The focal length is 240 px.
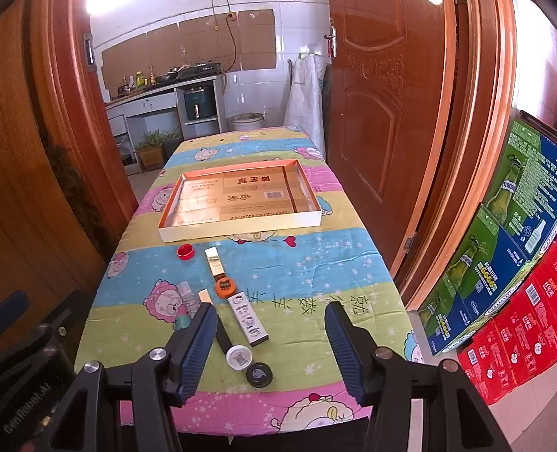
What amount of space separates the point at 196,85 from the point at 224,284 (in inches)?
73.99

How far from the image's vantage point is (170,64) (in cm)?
173.0

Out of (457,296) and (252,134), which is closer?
(457,296)

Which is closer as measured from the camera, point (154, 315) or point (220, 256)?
point (154, 315)

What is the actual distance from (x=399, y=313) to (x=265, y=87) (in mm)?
2294

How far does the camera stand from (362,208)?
1074mm

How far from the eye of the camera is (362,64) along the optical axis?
76.6 cm

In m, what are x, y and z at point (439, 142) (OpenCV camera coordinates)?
(0.445, -0.242, 0.523)

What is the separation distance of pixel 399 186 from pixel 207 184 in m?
0.618

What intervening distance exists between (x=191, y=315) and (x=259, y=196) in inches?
11.88

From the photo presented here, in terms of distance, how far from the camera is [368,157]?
0.933 m

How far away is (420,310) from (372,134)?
724mm

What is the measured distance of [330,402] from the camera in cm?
20.4

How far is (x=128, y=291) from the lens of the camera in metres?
0.326

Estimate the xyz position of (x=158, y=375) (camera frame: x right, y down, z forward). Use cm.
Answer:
(-4.0, 4.9, 6.0)

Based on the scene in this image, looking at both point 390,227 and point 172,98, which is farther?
point 172,98

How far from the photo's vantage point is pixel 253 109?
2134 millimetres

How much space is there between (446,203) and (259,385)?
0.654 m

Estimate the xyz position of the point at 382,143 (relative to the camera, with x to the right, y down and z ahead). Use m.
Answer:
(0.388, -0.316, 0.795)

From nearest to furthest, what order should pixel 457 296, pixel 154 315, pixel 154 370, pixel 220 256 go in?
1. pixel 154 370
2. pixel 154 315
3. pixel 220 256
4. pixel 457 296

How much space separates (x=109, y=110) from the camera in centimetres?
147.3

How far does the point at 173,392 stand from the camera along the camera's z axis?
5.6cm

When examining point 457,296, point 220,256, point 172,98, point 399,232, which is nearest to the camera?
point 220,256
